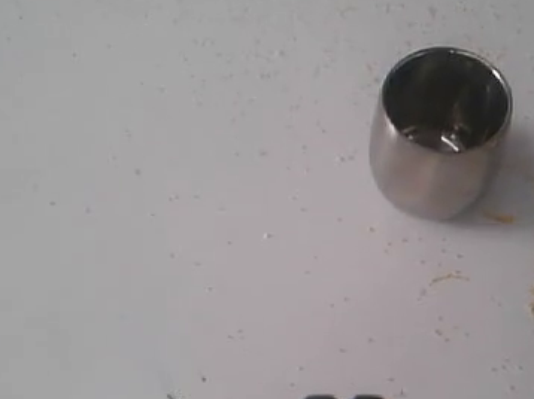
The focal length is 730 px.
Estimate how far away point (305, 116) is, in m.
0.464
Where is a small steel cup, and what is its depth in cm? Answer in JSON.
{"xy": [445, 107], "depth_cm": 41.7}
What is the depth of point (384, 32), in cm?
49.6
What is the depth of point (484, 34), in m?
0.496
